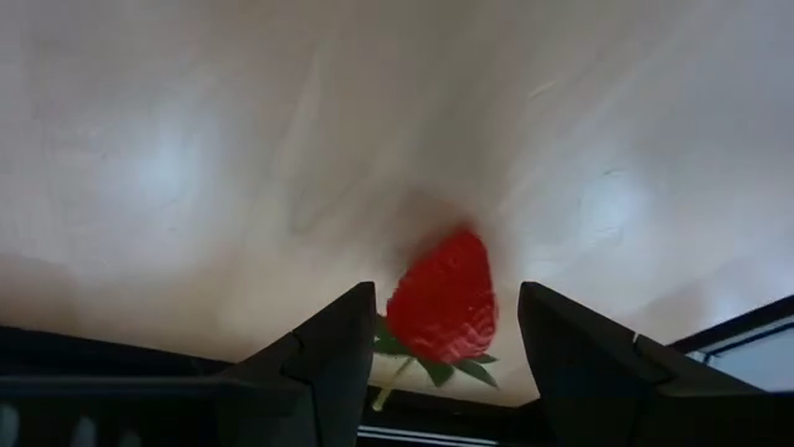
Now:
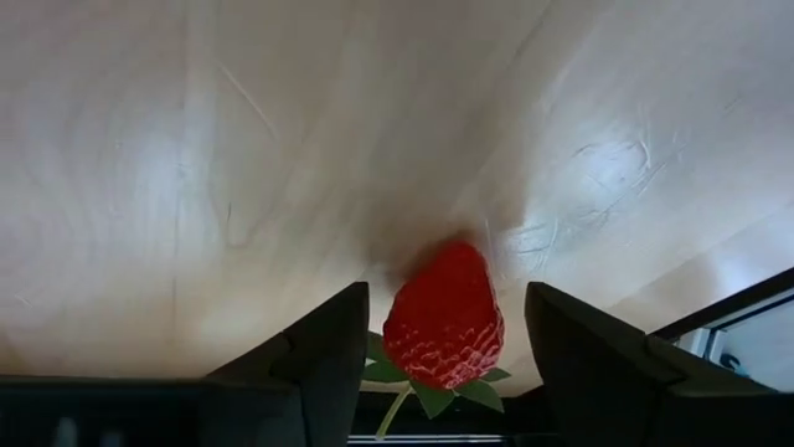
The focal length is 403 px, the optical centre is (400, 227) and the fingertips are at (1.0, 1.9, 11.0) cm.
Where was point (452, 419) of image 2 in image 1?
[447, 420]
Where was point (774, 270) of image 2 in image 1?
[760, 302]
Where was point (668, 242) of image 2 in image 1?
[662, 266]
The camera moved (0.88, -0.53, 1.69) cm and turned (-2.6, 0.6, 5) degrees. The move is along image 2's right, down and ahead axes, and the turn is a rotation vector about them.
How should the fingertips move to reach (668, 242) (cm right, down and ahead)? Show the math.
In image 1: (662, 266)
Lens distortion: small
Corrected for the turn = (662, 266) rotated by (2.6, -0.6, -5) degrees = (657, 225)
Parallax in y = 225 - 242 = -17 px
Pixels from centre = 225 - 227 = -2 px
Depth = (focal length * move down - pixels from centre * move ahead) / parallax = (403 * (-0.53) - (-2) * 1.69) / (-17) = (-213.59 - (-3.38)) / (-17) = -210.21 / (-17) = 12.4 cm
Right of the camera = (x - centre x) * depth / focal length = (668 - 400) * 12.4 / 403 = 8.2 cm
Down from the camera = (y - centre y) * depth / focal length = (242 - 227) * 12.4 / 403 = 0.5 cm
From the fingertips = (right, down, depth) - fingertips = (8.2, 0.5, 12.4) - (1.0, 1.9, 11.0) = (7.2, -1.4, 1.4) cm
Would closing now pinch that exact spot? no
